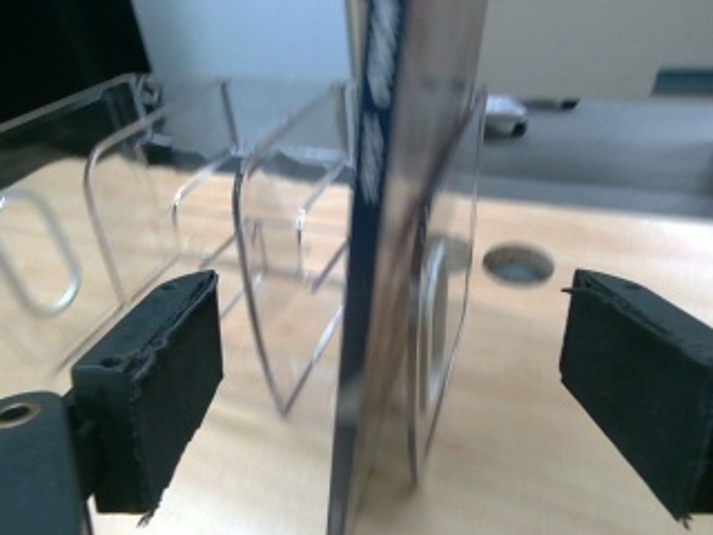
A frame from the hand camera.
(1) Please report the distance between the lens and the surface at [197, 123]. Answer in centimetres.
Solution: approx. 30.8 centimetres
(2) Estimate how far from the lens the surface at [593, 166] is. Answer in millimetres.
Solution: approx. 1633 millimetres
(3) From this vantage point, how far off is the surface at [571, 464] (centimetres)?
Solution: approx. 23.0 centimetres
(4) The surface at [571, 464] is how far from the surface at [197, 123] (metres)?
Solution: approx. 0.286 metres
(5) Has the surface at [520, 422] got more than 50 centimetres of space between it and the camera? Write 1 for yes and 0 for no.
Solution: 0
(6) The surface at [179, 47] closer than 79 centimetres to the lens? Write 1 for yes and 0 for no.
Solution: 0
